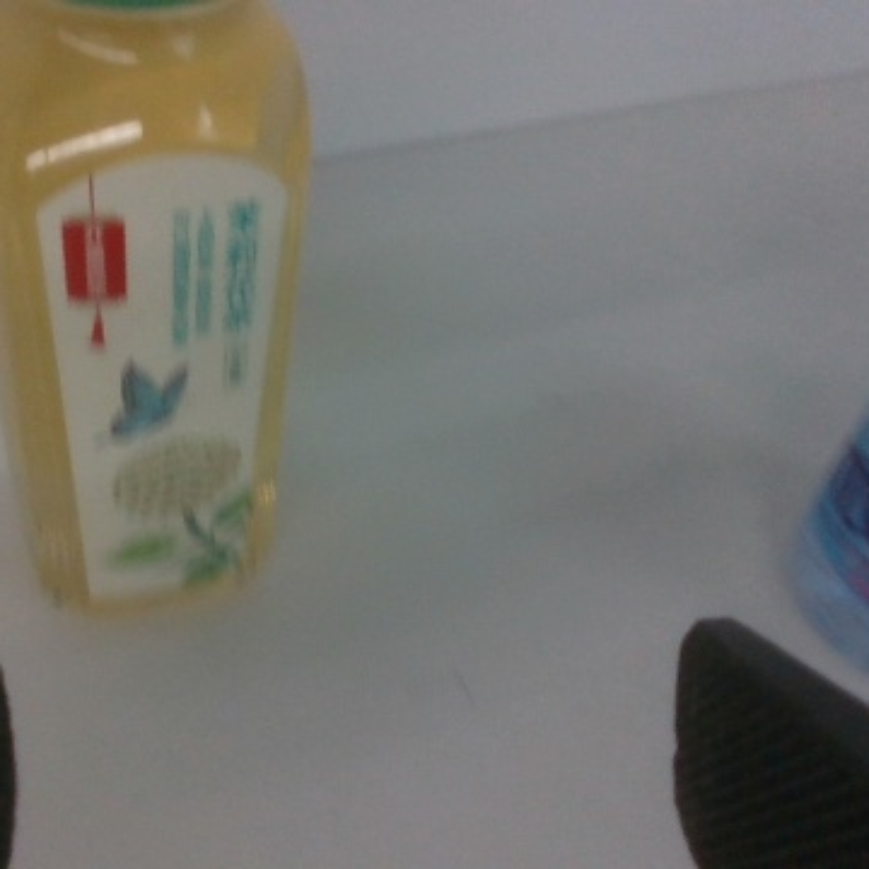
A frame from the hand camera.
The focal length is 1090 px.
How far across, left or right, is the yellow tea bottle at pixel 136,288 from the jaws? No need to be exact. Answer in a sentence.
=> Compared with the fingertips, the yellow tea bottle at pixel 136,288 sits off to the side by 4 cm to the left.
How far forward of the tool tip is the yellow tea bottle at pixel 136,288, along the tool axis? No need to be exact. Answer in a sentence.
=> For the fingertips to be even with the yellow tea bottle at pixel 136,288, the arm must advance 9 cm.
